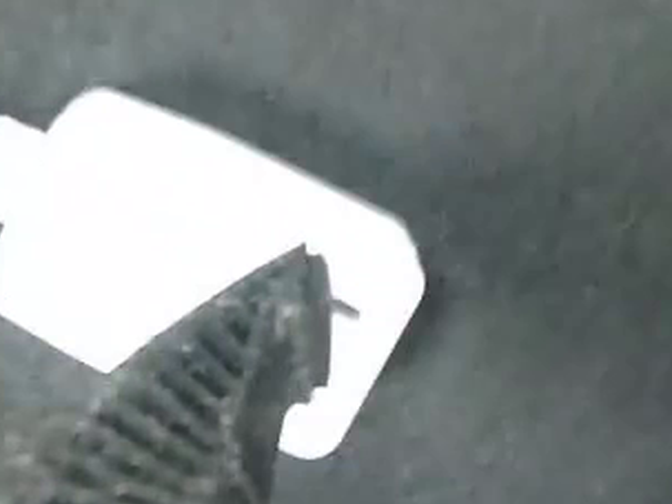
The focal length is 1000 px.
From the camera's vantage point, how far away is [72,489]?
9.2 centimetres

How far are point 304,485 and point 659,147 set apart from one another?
0.075m

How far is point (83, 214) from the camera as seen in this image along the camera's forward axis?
142 mm

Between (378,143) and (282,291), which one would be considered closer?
(282,291)

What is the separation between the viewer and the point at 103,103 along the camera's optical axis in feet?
0.451

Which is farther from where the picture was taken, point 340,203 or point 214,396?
point 340,203

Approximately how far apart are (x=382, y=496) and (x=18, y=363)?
0.193 ft

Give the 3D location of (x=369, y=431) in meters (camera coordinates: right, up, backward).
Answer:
(0.005, -0.027, -0.159)

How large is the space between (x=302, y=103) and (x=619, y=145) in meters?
0.046

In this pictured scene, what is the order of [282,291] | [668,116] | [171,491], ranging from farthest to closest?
1. [668,116]
2. [282,291]
3. [171,491]

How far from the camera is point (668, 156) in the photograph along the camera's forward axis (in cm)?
14.3

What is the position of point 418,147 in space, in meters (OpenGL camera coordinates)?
(0.012, 0.015, -0.142)

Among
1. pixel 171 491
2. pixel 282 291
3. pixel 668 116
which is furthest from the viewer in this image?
pixel 668 116

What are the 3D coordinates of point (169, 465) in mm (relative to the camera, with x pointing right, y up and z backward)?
(-15, -19, -96)

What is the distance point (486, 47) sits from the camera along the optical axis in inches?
5.37

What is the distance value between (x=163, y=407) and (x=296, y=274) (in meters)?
0.027

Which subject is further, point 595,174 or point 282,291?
point 595,174

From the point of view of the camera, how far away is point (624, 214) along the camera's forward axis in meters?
0.147

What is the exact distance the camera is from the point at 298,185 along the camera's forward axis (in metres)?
0.139

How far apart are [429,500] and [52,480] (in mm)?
83

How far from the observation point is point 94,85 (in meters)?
0.137

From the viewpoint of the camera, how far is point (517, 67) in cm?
13.7

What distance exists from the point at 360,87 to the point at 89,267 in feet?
0.150
